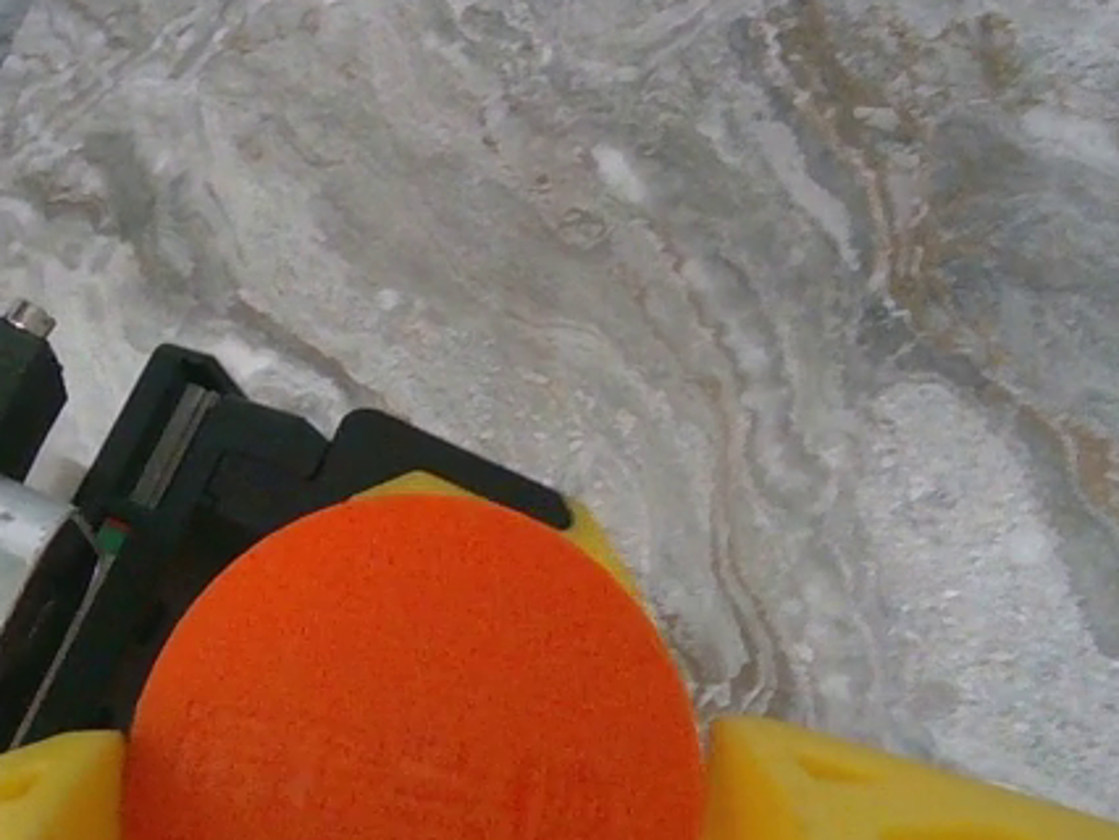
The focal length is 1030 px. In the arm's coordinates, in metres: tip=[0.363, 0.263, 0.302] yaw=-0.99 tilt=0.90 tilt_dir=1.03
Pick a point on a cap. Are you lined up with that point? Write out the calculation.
Cap: pixel (408, 649)
Spot straight below the gripper: (419, 775)
Gap right in the picture: about 0.004 m
Gap up in the picture: about 0.010 m
Picture right, in the arm's axes = (cos(yaw), sin(yaw)) = (cos(-0.99), sin(-0.99)) = (0.549, -0.836)
Picture up, in the arm's axes = (-sin(yaw), cos(yaw)) = (0.836, 0.549)
Move = gap right * picture right + gap up * picture up = 0.004 * (0.549, -0.836) + 0.010 * (0.836, 0.549) = (0.011, 0.002) m
Goal = tip + move = (0.363, 0.263) + (0.011, 0.002) = (0.374, 0.265) m
Distance to move = sqrt(0.011^2 + 0.002^2) = 0.011 m
Lined up (within 0.02 m)? 0.011 < 0.02, so yes
